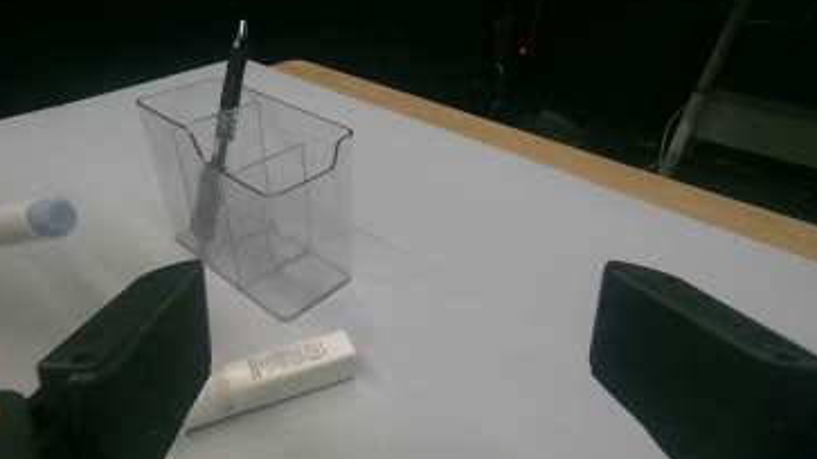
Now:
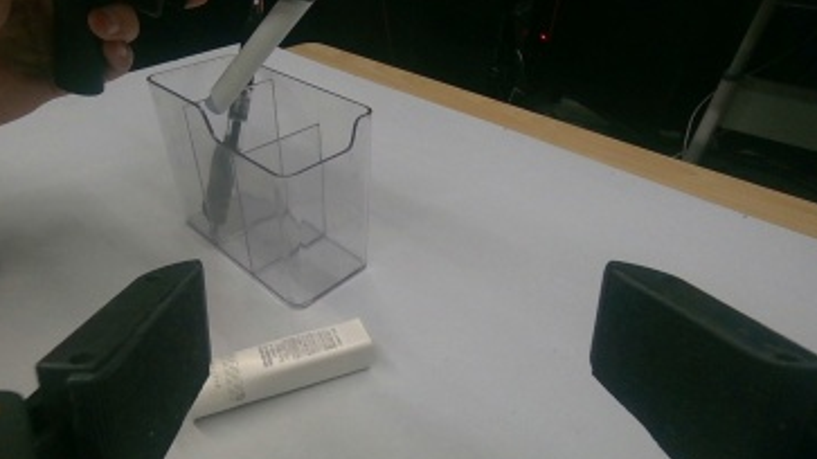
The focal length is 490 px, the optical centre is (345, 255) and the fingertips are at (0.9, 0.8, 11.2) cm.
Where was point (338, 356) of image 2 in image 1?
[324, 367]
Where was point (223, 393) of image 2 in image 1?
[214, 404]
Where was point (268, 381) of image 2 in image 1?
[257, 392]
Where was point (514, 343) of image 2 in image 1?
[494, 351]
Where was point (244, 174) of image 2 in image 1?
[231, 193]
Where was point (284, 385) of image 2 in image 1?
[272, 396]
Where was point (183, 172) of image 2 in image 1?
[172, 190]
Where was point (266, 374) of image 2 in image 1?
[255, 385]
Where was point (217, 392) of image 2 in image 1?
[207, 404]
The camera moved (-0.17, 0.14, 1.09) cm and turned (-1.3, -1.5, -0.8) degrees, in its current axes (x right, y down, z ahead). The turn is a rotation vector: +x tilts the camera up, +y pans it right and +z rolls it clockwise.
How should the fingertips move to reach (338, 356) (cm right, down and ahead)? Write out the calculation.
In image 1: (324, 367)
Lens distortion: small
Corrected for the turn = (324, 367) rotated by (1.3, 1.5, 0.8) degrees = (335, 355)
Disparity in x = 335 - 338 = -3 px, too small to triangulate
Depth ≈ 22.9 cm
Right of the camera = (x - centre x) * depth / focal length = (338 - 345) * 22.9 / 490 = -0.3 cm
Down from the camera = (y - centre y) * depth / focal length = (356 - 255) * 22.9 / 490 = 4.7 cm
From the fingertips = (right, down, depth) - fingertips = (-0.3, 4.7, 22.9) - (0.9, 0.8, 11.2) = (-1.2, 3.9, 11.7) cm
Would the fingertips close on that exact spot? no
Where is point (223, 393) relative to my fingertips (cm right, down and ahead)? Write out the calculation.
In image 1: (214, 404)
Lens distortion: small
Corrected for the turn = (214, 404) rotated by (1.3, 1.5, 0.8) degrees = (227, 389)
Disparity in x = 227 - 223 = 4 px, too small to triangulate
Depth ≈ 21.3 cm
Right of the camera = (x - centre x) * depth / focal length = (223 - 345) * 21.3 / 490 = -5.3 cm
Down from the camera = (y - centre y) * depth / focal length = (393 - 255) * 21.3 / 490 = 6.0 cm
From the fingertips = (right, down, depth) - fingertips = (-5.3, 6.0, 21.3) - (0.9, 0.8, 11.2) = (-6.2, 5.2, 10.1) cm
Would the fingertips close on that exact spot? no
